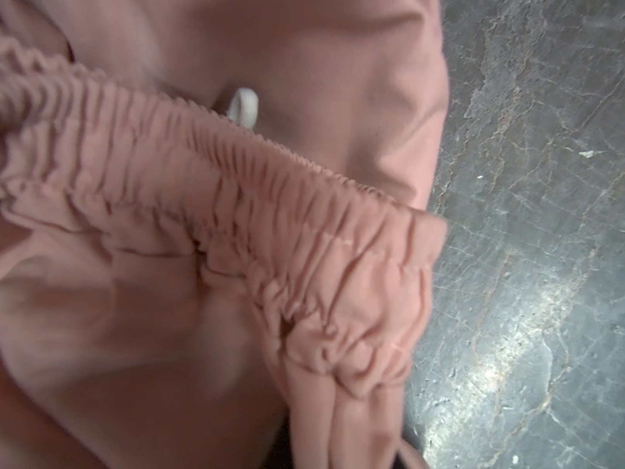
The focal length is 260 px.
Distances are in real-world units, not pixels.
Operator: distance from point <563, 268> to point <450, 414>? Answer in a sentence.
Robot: The direct distance between point <563, 268> and point <450, 414> works out to 104 millimetres.
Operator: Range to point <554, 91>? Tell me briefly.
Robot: Point <554, 91> sits 156 millimetres from the camera.
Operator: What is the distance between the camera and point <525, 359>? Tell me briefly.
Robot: The range from the camera to point <525, 359> is 143 millimetres.
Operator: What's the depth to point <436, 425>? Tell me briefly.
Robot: The distance between the lens and point <436, 425> is 150 millimetres.
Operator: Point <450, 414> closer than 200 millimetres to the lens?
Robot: Yes.
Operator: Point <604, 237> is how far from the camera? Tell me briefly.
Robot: The distance from the camera to point <604, 237> is 140 millimetres.
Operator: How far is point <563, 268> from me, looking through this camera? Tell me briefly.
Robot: The camera sees point <563, 268> at a depth of 143 millimetres.
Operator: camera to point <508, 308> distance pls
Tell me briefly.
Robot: The range from the camera to point <508, 308> is 148 millimetres.
